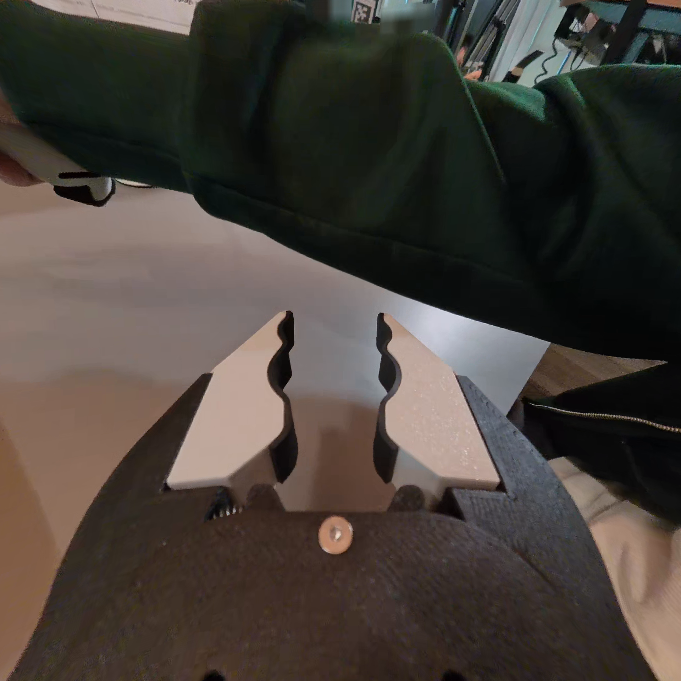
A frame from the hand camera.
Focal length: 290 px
the surface at (202, 304) observed depth (cm): 25.1
estimated depth of the surface at (649, 166) (cm): 10.5
the surface at (200, 183)–the surface at (324, 159) distance (cm): 6.6
sensor-to-surface at (324, 153) distance (cm): 11.5
camera-to-surface at (359, 142) distance (cm): 11.2
dist the surface at (324, 153) to the surface at (359, 142) (cm): 1.5
distance camera to the surface at (324, 159) (cm): 11.5
